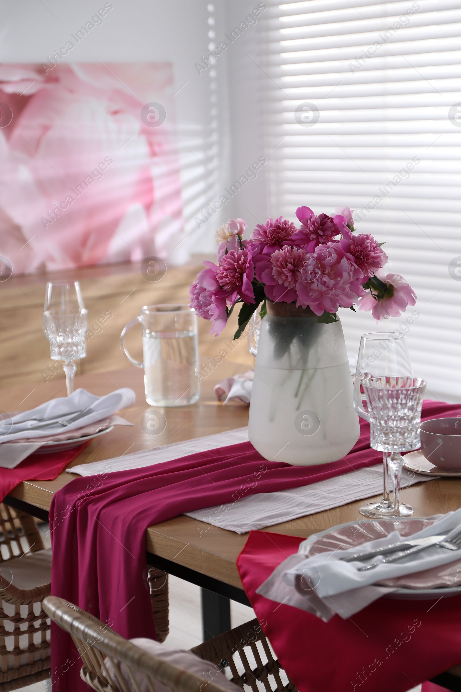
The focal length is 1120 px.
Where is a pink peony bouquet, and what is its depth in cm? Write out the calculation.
Pixel: (298, 271)
Opposite edges: (198, 275), (399, 275)
Size in the image = 399 − 198 = 201 px
Physical size ≈ 28.2 cm
Distance = focal length × physical size / size in the image = 1120 × 28.2 / 201 = 157.1 cm
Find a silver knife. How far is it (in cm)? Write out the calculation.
Pixel: (393, 549)
Opposite edges: (339, 558), (444, 536)
Size in the image = √((444 − 339)² + (558 − 536)²) = 107 px
Physical size ≈ 12.6 cm
Distance = focal length × physical size / size in the image = 1120 × 12.6 / 107 = 131.9 cm
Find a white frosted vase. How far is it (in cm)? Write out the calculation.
Pixel: (302, 389)
Opposite edges: (292, 304), (309, 464)
Size in the image = √((309 − 292)² + (464 − 304)²) = 161 px
Physical size ≈ 23.4 cm
Distance = focal length × physical size / size in the image = 1120 × 23.4 / 161 = 162.8 cm
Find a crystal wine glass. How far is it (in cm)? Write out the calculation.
Pixel: (380, 365)
Opposite edges: (377, 516), (381, 332)
Size in the image = √((381 − 377)² + (516 − 332)²) = 184 px
Physical size ≈ 24.8 cm
Distance = focal length × physical size / size in the image = 1120 × 24.8 / 184 = 151.0 cm
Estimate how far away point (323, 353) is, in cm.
161.9
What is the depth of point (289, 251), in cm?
153.7
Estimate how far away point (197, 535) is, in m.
1.45
